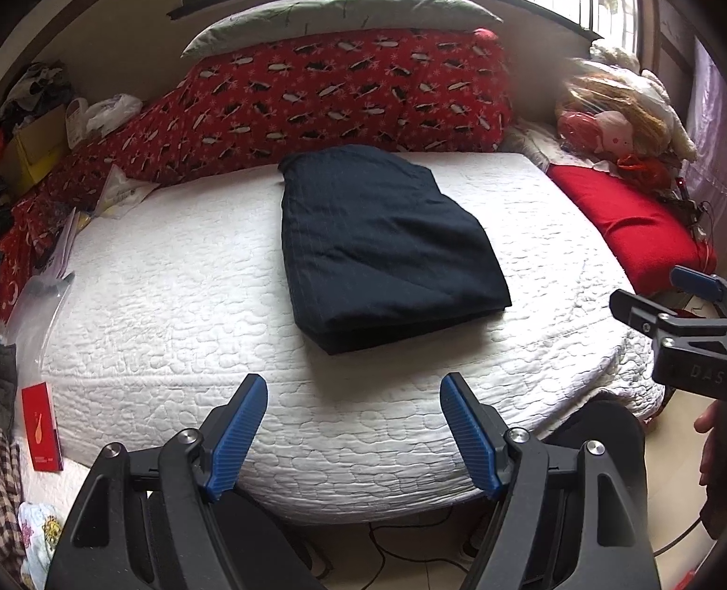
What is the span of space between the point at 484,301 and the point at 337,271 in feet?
0.428

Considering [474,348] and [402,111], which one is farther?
[402,111]

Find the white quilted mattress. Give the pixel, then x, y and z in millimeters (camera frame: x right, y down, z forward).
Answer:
[179, 322], at (-206, 30, 275)

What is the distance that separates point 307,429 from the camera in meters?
0.222

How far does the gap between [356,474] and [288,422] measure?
0.073 m

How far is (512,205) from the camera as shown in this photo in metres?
0.412

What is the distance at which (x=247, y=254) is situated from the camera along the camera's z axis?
343 mm

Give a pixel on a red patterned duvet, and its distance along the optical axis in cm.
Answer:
(320, 97), 46.6 cm

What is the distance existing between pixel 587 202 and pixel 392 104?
47.8 centimetres

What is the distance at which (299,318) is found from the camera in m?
0.230

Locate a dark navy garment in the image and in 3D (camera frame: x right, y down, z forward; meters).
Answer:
(381, 247), at (0.016, -0.043, 0.258)

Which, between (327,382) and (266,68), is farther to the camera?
(266,68)

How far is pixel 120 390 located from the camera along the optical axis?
0.215m

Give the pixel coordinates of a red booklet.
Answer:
(40, 425)

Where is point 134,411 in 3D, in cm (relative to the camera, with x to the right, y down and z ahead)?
(-23.3, 11.7, 20.6)

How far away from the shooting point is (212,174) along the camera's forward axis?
543 millimetres

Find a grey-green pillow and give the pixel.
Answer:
(339,17)

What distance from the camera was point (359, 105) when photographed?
48.8cm

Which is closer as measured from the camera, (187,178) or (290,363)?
(290,363)

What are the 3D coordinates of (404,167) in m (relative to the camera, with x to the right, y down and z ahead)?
(0.054, -0.168, 0.353)

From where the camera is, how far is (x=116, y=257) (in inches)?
14.30

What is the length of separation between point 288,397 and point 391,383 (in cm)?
8.9
